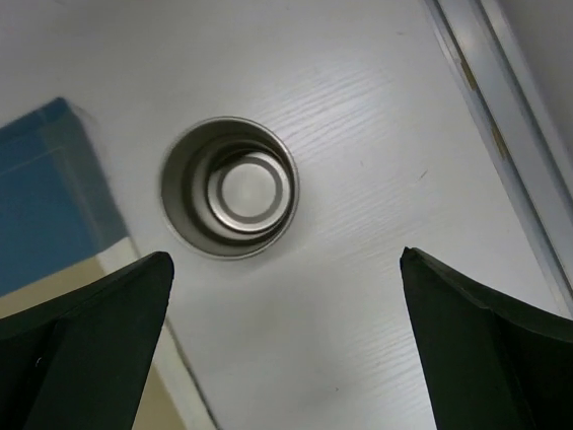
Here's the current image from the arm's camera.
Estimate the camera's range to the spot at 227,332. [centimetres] 30.6 cm.
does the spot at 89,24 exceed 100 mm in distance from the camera Yes.
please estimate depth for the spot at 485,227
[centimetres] 29.7 cm.
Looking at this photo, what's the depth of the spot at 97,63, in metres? 0.305 m.
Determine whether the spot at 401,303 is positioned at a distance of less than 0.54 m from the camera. Yes.
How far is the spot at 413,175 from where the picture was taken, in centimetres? 29.8 cm.
